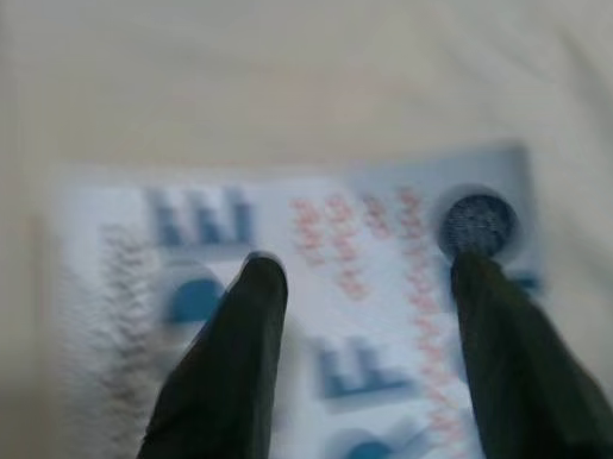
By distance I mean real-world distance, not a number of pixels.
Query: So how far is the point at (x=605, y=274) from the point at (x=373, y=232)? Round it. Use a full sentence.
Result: In the real scene, the point at (x=605, y=274) and the point at (x=373, y=232) are separated by 12 cm, point to point.
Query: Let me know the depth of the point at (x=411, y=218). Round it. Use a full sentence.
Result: Measured from the camera, the point at (x=411, y=218) is 23 cm away.
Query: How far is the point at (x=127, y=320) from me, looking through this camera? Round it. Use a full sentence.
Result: The point at (x=127, y=320) has a depth from the camera of 22 cm.
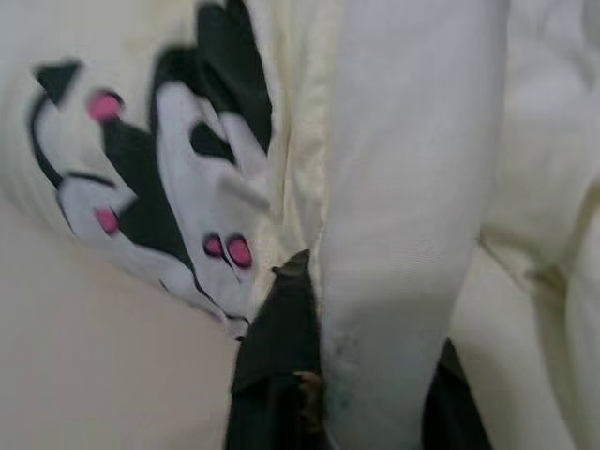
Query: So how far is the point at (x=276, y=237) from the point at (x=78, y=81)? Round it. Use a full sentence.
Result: In the real scene, the point at (x=276, y=237) and the point at (x=78, y=81) are separated by 9 cm, point to point.
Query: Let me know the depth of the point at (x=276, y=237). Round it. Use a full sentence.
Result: Measured from the camera, the point at (x=276, y=237) is 12 cm away.
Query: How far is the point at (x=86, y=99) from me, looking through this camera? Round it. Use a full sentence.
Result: The point at (x=86, y=99) has a depth from the camera of 13 cm.
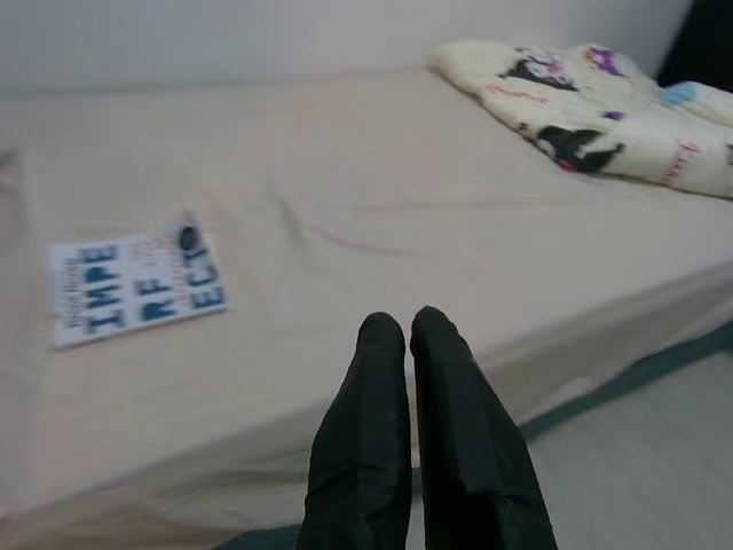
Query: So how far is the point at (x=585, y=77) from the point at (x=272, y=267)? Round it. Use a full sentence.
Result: In the real scene, the point at (x=585, y=77) and the point at (x=272, y=267) are separated by 101 cm, point to point.
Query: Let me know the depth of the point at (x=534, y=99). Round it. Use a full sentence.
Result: Measured from the camera, the point at (x=534, y=99) is 107 cm away.
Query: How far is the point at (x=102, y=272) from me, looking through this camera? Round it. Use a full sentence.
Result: The point at (x=102, y=272) has a depth from the camera of 61 cm.
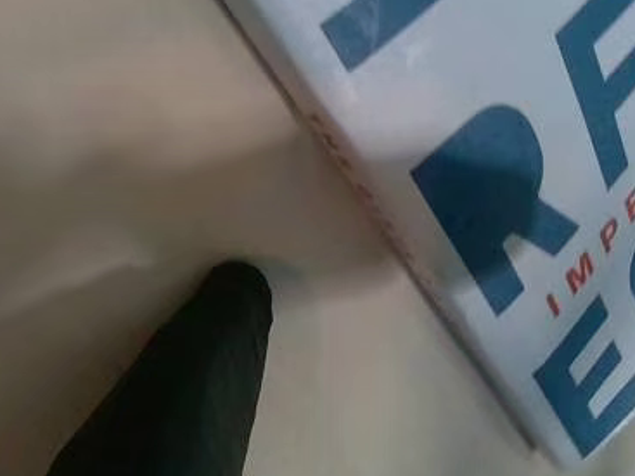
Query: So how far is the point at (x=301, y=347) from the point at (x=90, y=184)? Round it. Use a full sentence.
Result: In the real scene, the point at (x=301, y=347) and the point at (x=90, y=184) are separated by 4 cm, point to point.
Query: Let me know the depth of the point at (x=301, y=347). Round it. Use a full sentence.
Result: Measured from the camera, the point at (x=301, y=347) is 11 cm away.
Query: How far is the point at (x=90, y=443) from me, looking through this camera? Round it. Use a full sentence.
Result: The point at (x=90, y=443) has a depth from the camera of 7 cm.
